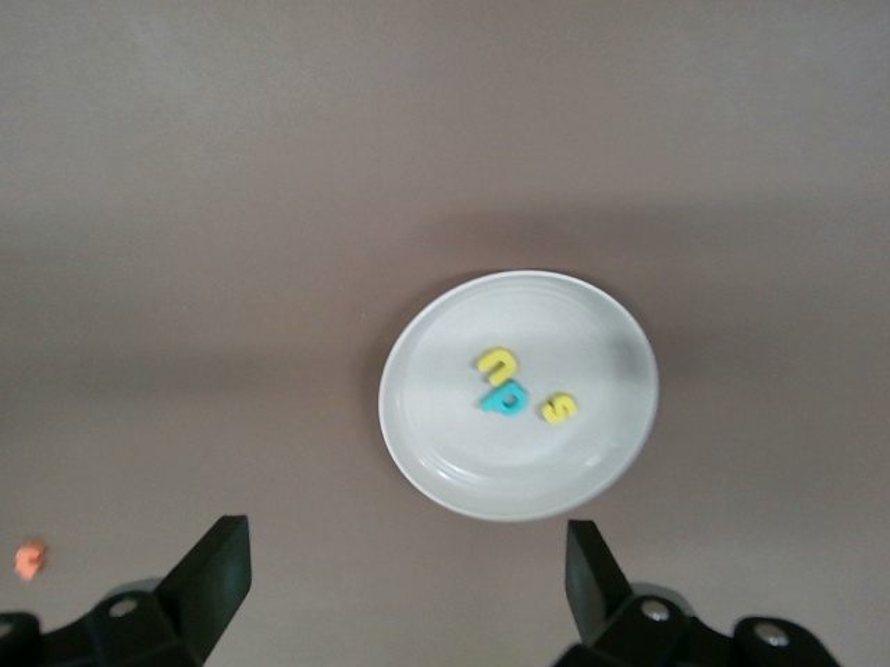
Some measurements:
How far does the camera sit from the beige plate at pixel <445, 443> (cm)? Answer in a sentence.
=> From the viewpoint of this photo, the beige plate at pixel <445, 443> is 41.2 centimeters away.
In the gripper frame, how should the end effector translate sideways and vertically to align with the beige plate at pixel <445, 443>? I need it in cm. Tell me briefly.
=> Go 1.1 centimeters to the right and 5.2 centimeters down.
